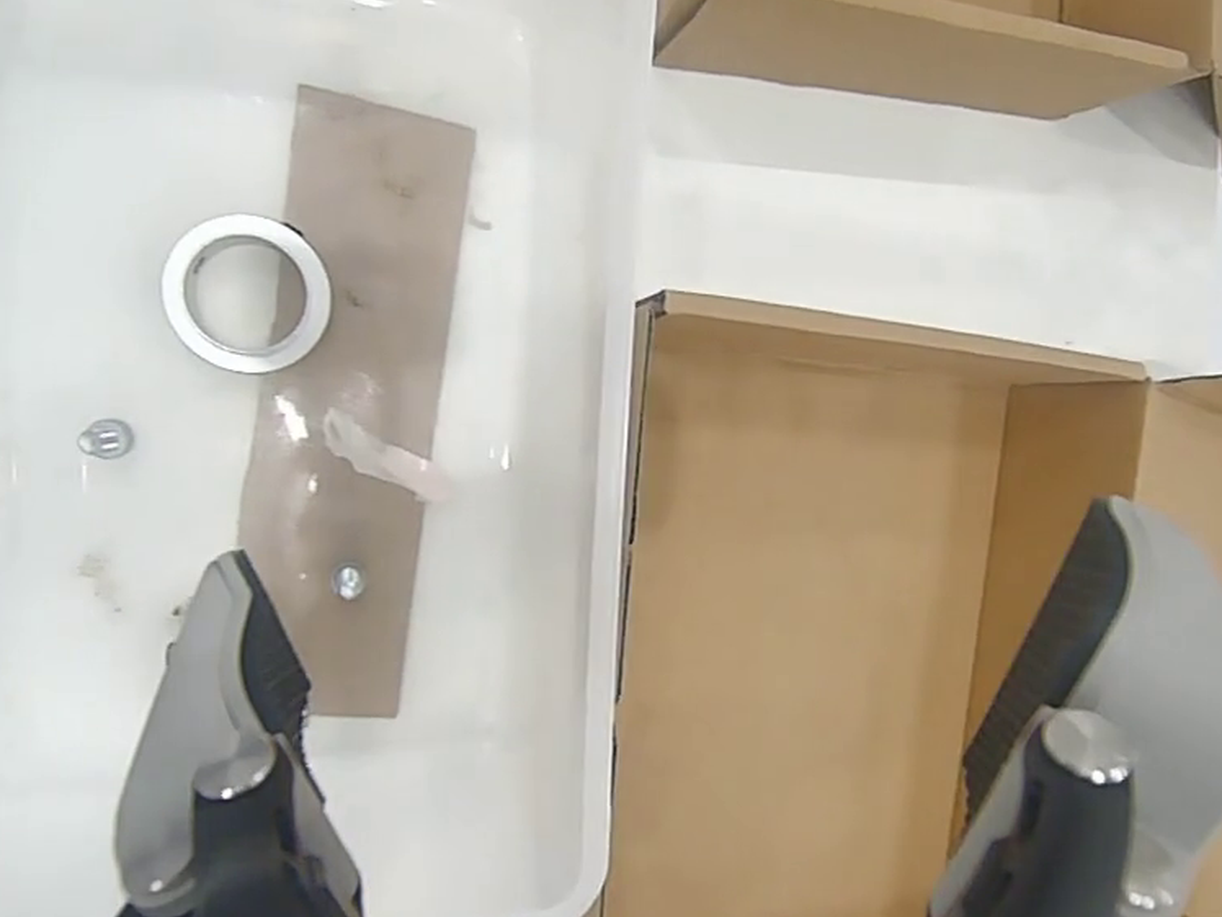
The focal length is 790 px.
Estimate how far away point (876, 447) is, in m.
0.345
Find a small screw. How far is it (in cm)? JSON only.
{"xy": [348, 581], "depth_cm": 27.8}
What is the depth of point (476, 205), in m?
0.278
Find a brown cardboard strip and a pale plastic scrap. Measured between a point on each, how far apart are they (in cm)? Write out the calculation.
Brown cardboard strip: at (361, 401), depth ≈ 27.2 cm
Pale plastic scrap: at (389, 463), depth ≈ 27.8 cm
Gap across the image ≈ 2.3 cm
Depth gap = 27.8 - 27.2 = 0.6 cm
Total distance = √(gap across the image² + depth gap²) = √(2.3² + 0.6²) = 2.4 cm
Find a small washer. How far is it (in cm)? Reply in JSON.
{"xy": [107, 443], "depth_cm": 24.4}
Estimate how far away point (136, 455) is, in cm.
25.0
